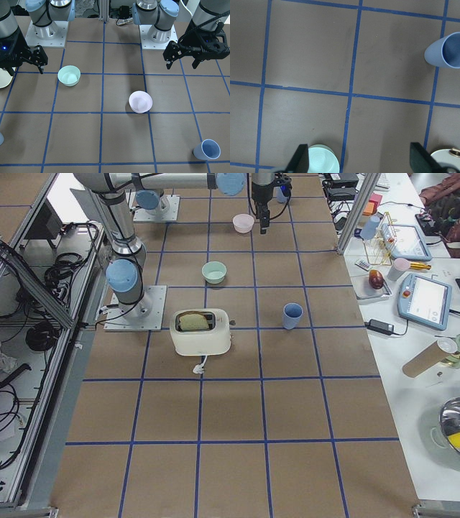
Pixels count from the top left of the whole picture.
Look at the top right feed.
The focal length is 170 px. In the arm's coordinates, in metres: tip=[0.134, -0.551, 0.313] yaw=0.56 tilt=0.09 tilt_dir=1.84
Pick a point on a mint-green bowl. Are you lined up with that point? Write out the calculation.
Mint-green bowl: pixel (321, 160)
Spot straight below the gripper: (347, 104)
Error right in the image ≈ -0.080 m
Error up in the image ≈ -0.163 m
Image right, in the arm's axes = (cos(yaw), sin(yaw)) = (cos(0.56), sin(0.56)) = (0.847, 0.531)
Image up, in the arm's axes = (-sin(yaw), cos(yaw)) = (-0.531, 0.847)
Move = error right × image right + error up × image up = -0.080 × (0.847, 0.531) + (-0.163) × (-0.531, 0.847) = (0.019, -0.181) m
Target = tip + move = (0.134, -0.551) + (0.019, -0.181) = (0.153, -0.732) m
Distance to move = √(0.019² + (-0.181)²) = 0.182 m
Lined up (within 0.02 m)? 0.182 ≥ 0.02, so no
